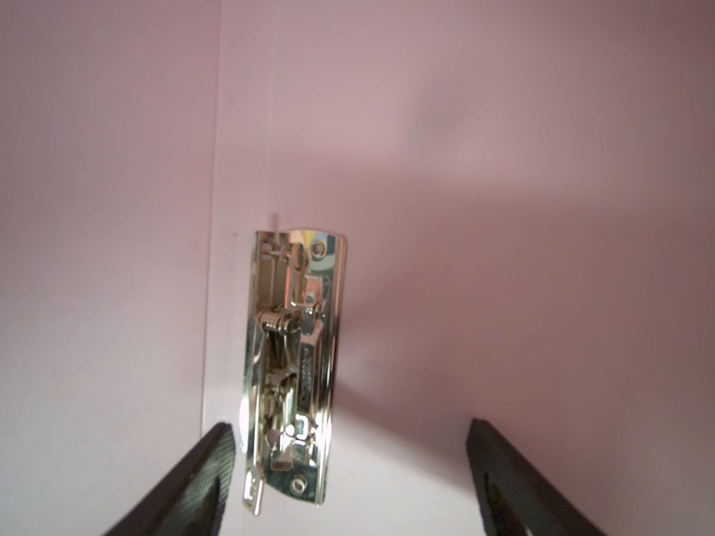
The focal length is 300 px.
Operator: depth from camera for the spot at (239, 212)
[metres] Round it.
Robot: 0.12
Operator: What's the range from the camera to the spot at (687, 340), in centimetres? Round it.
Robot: 8
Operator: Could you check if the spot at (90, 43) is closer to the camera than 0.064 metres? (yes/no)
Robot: No
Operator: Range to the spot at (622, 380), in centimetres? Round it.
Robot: 9
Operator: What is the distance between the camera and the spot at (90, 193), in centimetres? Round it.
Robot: 14
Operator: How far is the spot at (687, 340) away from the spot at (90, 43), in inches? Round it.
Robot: 10
